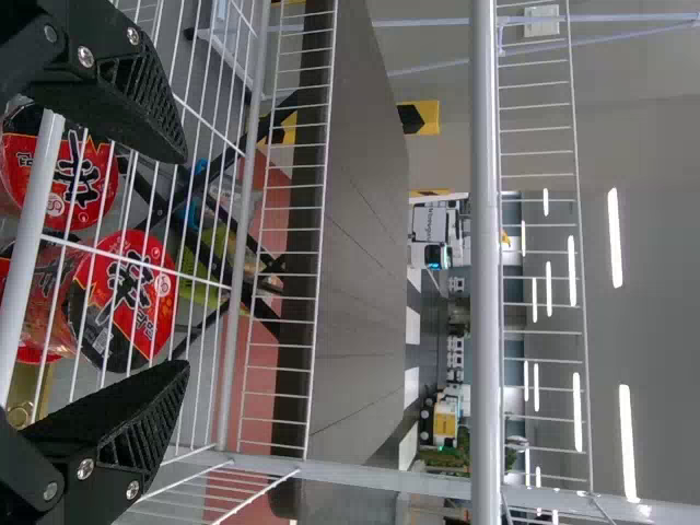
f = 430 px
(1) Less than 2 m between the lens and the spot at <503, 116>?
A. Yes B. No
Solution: A. Yes
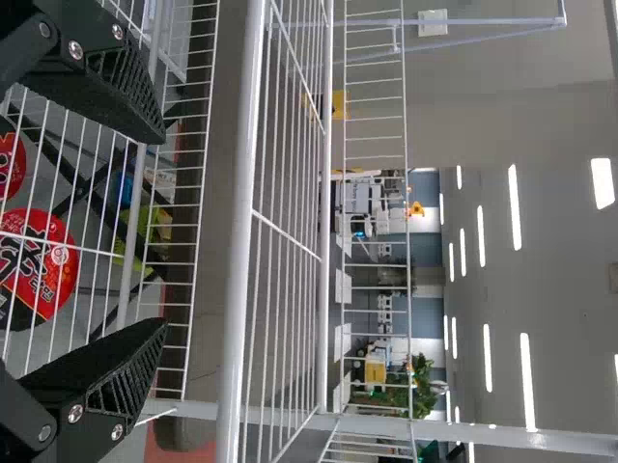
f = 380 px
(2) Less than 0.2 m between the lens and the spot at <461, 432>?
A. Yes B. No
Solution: B. No
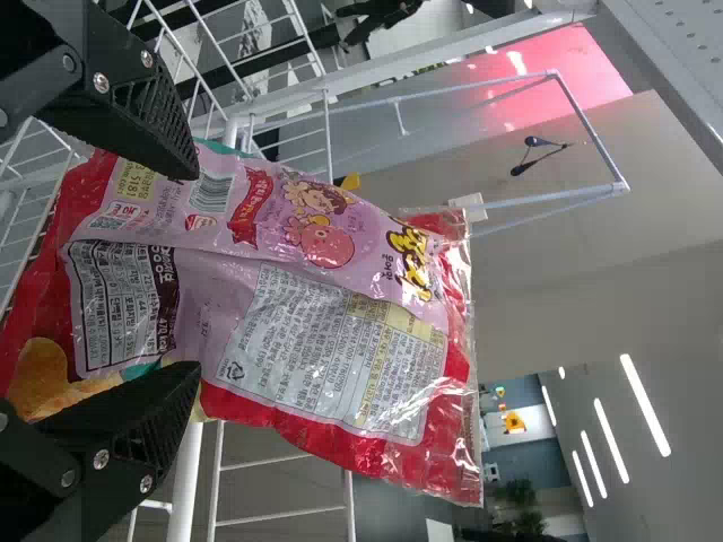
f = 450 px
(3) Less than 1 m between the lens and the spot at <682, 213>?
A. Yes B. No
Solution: B. No
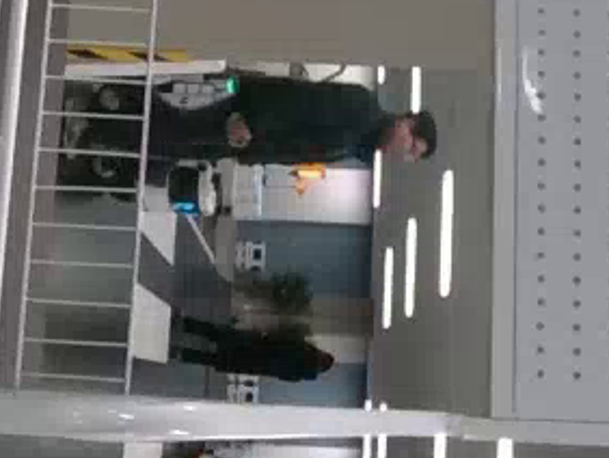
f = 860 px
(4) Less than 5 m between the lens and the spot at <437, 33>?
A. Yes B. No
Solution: A. Yes
